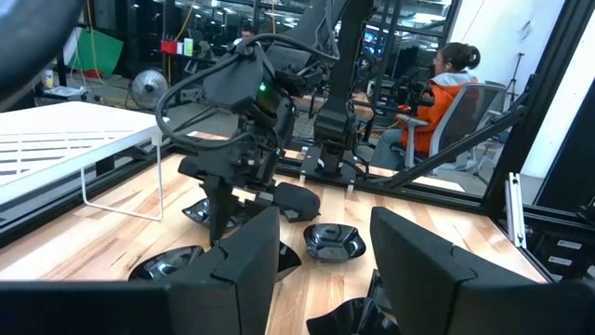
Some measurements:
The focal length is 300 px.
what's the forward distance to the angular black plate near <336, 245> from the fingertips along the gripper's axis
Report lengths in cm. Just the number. 26.2
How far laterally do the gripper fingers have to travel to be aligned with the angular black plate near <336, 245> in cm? right: 4.0
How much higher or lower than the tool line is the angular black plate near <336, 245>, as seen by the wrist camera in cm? down: 18.5
